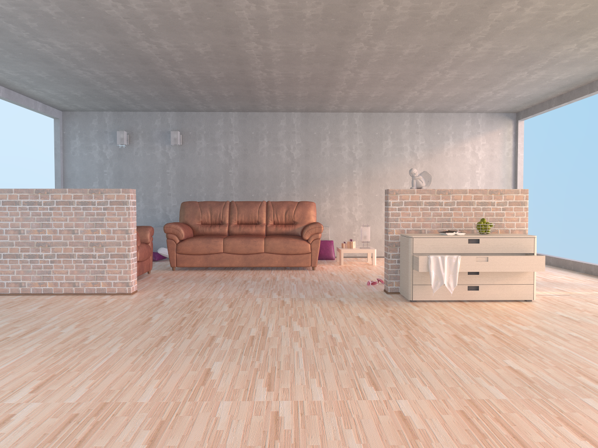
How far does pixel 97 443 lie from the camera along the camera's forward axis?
1937 mm

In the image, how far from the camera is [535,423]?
6.94ft

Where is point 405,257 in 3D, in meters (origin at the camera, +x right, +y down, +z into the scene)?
(1.01, 0.32, 4.89)

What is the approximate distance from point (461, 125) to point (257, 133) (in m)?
3.47

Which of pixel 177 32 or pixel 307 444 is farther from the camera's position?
pixel 177 32

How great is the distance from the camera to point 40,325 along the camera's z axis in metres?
3.85

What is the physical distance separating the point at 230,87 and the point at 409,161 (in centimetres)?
346

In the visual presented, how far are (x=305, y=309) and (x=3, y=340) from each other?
2.24 m

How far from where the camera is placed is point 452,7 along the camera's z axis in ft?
13.5

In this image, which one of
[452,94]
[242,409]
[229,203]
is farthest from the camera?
[229,203]

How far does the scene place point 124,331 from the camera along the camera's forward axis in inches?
144

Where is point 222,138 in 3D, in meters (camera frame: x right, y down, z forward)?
(-1.30, -1.44, 8.74)

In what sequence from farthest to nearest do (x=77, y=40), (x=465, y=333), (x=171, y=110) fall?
(x=171, y=110) → (x=77, y=40) → (x=465, y=333)

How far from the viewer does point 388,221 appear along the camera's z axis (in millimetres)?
5197

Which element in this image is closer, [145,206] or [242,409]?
[242,409]

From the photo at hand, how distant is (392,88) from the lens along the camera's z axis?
7.00 m

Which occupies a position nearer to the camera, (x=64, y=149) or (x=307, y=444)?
(x=307, y=444)

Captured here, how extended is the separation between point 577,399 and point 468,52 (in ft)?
13.0

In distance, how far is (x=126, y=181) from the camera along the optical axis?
8734 millimetres

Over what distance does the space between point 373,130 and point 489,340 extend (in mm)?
5882

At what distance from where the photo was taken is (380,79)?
646 centimetres

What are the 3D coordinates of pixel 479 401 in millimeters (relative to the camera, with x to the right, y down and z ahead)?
(821, 805, 2353)

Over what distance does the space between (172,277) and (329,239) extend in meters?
3.07
